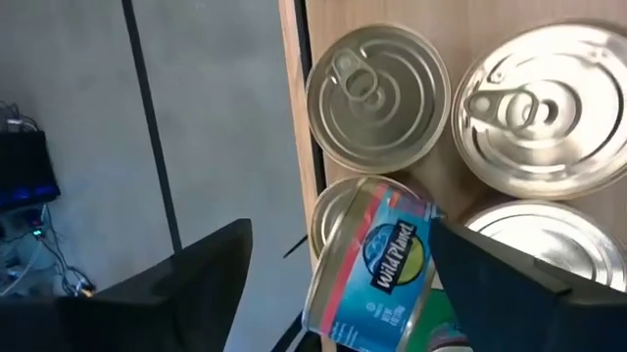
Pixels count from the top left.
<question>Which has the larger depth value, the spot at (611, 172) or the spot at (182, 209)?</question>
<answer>the spot at (182, 209)</answer>
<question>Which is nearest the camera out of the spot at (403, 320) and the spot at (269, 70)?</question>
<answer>the spot at (403, 320)</answer>
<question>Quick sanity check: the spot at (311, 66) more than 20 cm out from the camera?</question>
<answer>yes</answer>
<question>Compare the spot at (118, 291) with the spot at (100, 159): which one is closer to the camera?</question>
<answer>the spot at (118, 291)</answer>
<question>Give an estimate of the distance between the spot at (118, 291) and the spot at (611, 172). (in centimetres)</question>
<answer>about 19.0 cm</answer>
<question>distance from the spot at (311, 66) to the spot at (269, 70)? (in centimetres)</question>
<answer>about 106.8 cm</answer>
